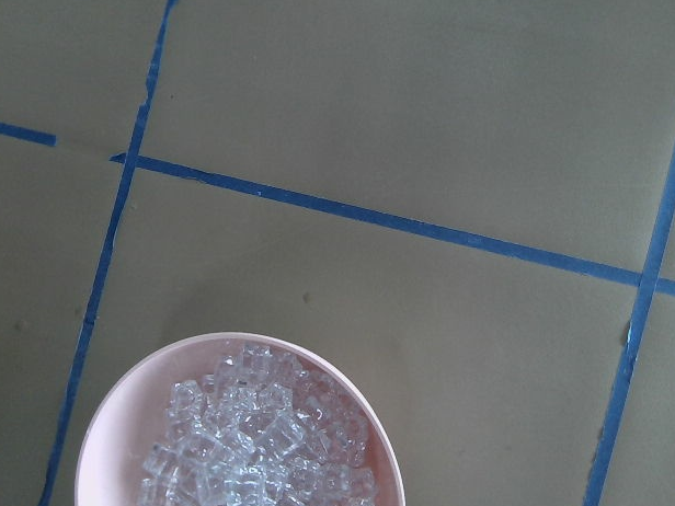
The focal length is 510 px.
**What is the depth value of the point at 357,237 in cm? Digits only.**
38.7

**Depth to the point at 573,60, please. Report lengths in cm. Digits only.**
36.7

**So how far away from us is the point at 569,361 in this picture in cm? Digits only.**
36.2

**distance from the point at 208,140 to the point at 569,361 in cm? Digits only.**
32.1

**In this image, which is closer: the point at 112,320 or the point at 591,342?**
point at 591,342

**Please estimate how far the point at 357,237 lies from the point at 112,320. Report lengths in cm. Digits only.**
21.3

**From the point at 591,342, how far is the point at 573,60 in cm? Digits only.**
20.4

